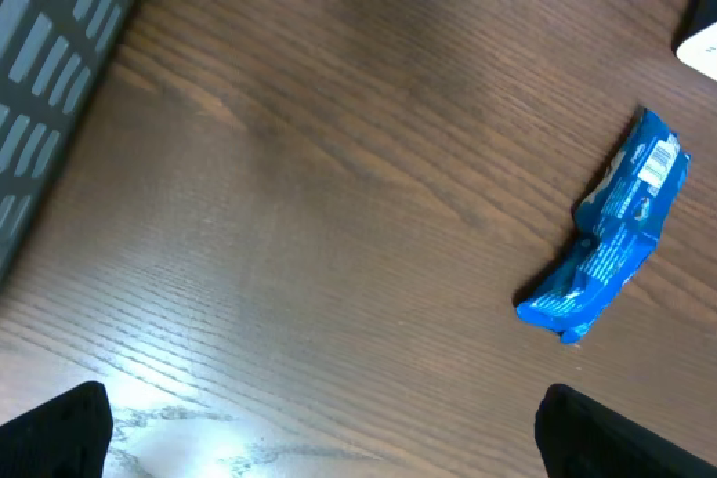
<question>For alignment with the blue packet, would you move the gripper left or right?</question>
<answer>right</answer>
<question>So how far away from us is the blue packet in this picture (inches)?</question>
<answer>12</answer>
